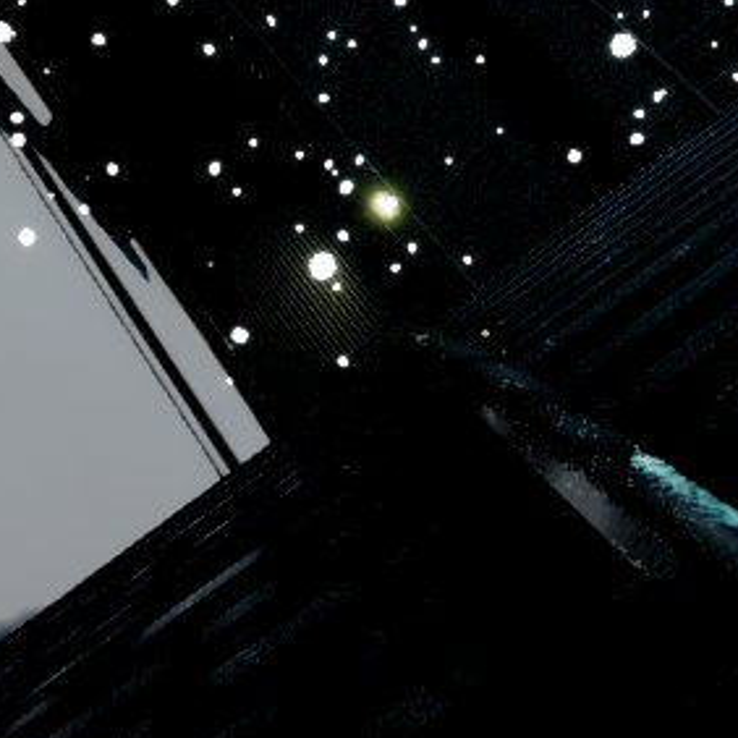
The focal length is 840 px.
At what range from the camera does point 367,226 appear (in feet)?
63.8

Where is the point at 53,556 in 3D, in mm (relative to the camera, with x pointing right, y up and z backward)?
(-2319, -1363, -5864)

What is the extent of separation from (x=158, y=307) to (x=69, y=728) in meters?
13.0

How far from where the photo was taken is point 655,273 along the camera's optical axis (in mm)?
1807

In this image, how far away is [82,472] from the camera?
7304 millimetres

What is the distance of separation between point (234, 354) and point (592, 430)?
17.9 metres

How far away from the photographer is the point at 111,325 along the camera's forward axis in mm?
11581

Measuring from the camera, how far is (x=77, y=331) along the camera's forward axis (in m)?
9.90

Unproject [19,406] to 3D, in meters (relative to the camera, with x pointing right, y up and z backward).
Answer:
(-3.08, -0.34, -6.90)

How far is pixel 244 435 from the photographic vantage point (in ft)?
44.7

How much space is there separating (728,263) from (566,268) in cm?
83

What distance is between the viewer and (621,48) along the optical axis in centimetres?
704

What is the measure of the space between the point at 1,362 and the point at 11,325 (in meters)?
0.94

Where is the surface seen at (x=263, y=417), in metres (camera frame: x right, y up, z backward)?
(-2.49, -1.04, -18.57)

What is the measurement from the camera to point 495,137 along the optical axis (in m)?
19.1

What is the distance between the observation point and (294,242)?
772 inches
